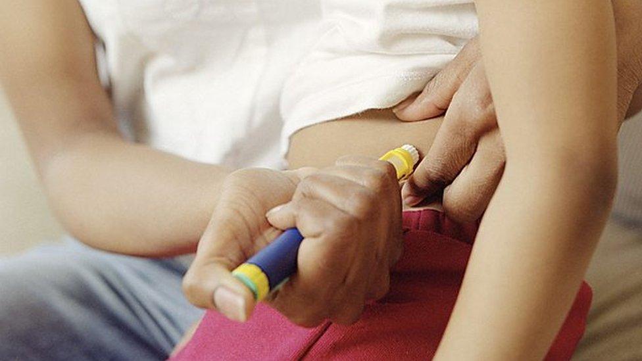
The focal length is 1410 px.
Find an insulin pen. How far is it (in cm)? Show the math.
Pixel: (290, 240)
Opposite edges: (245, 285), (415, 148)
Span in the image = sqrt((415 - 245)**2 + (285 - 148)**2) = 218 px
Real span ~ 13.5 cm
Depth = focal length * real span / span in the image = 1410 * 13.5 / 218 = 87.3 cm
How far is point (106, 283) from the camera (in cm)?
130.4
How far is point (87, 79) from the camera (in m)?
1.297
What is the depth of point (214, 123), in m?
1.277
